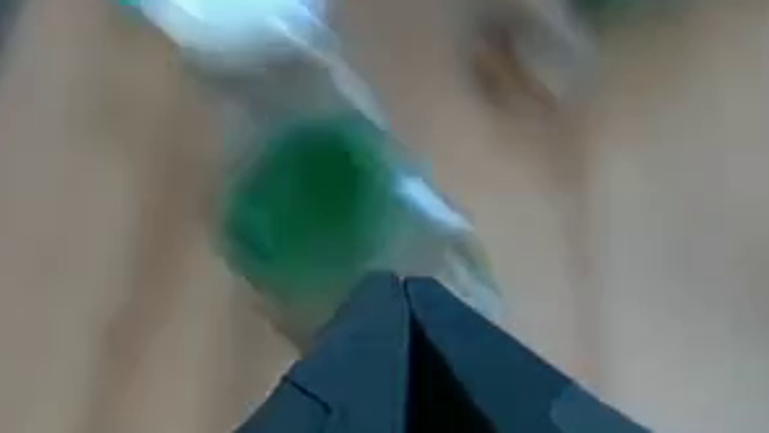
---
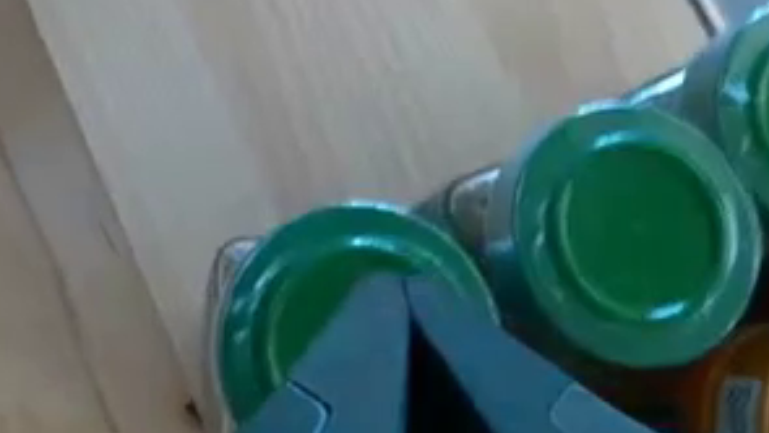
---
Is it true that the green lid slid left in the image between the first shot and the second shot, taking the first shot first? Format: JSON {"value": "no"}
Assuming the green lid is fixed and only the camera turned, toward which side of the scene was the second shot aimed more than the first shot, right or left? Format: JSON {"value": "left"}
